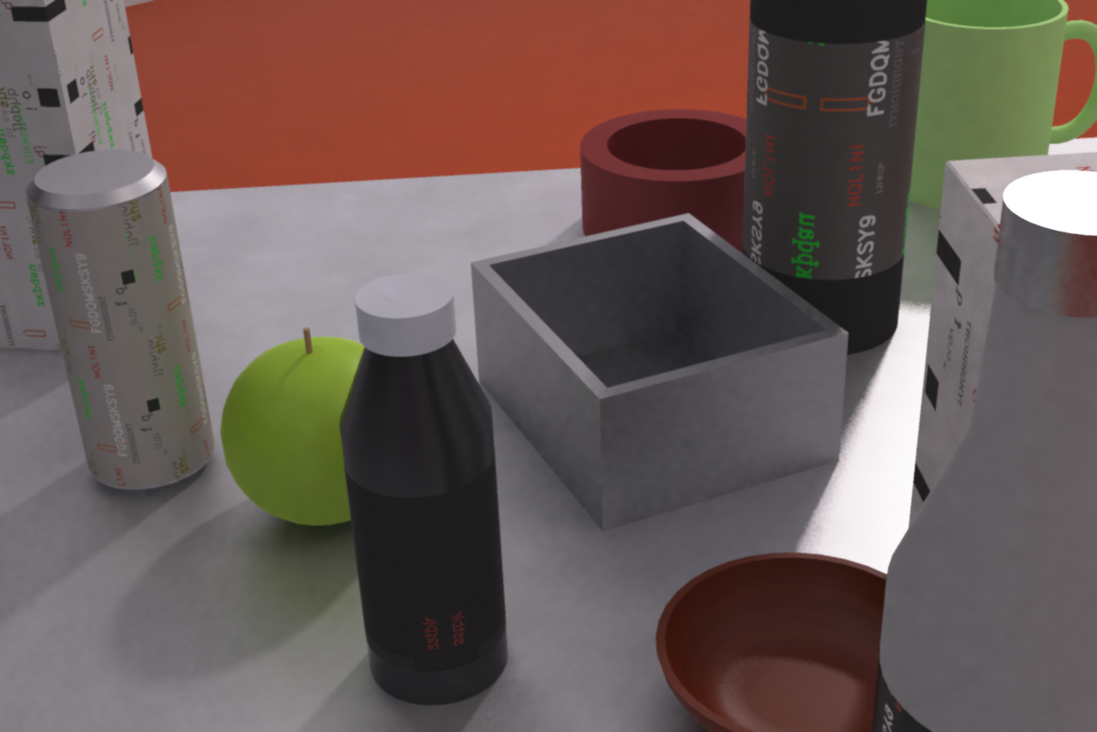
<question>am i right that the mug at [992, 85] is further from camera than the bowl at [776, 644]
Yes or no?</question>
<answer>yes</answer>
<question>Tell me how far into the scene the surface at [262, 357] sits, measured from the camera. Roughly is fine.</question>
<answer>58 centimetres or so.</answer>
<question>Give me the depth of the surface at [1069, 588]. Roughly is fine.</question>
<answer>Somewhere near 30 centimetres.</answer>
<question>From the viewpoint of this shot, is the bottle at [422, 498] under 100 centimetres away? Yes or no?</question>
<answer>yes</answer>
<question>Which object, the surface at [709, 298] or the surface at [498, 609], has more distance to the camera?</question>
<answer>The surface at [709, 298].</answer>
